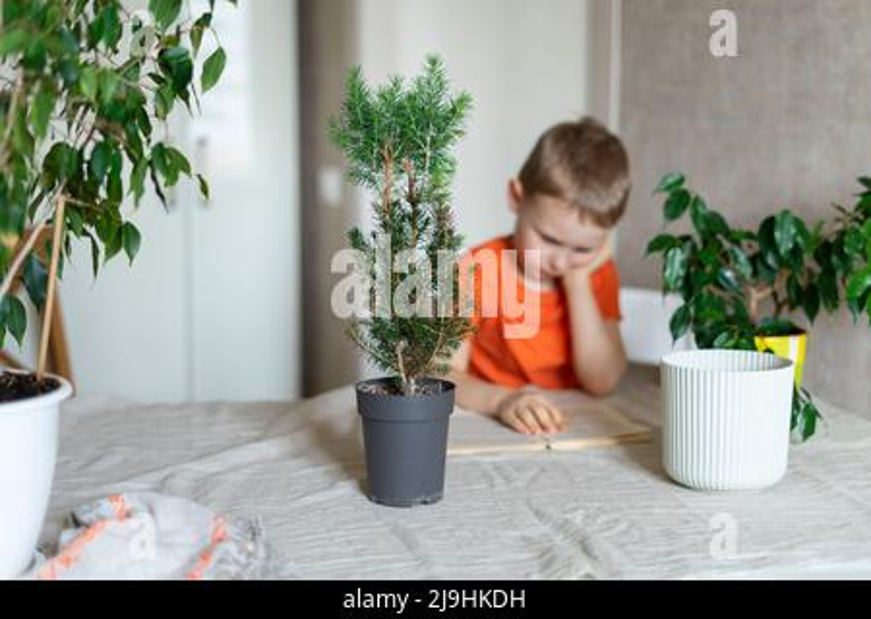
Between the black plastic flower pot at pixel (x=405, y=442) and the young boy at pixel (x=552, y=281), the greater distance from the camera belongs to the young boy.
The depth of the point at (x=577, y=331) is 2.37 m.
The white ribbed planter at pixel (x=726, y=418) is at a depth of 1.77 m.
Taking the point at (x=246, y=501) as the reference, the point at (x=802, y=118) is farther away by 0.58 m.
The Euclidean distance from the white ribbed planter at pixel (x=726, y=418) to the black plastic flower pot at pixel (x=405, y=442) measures 0.35 m.
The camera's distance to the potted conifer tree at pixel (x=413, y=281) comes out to 1.70 m.
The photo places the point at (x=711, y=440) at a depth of 1.78 m.
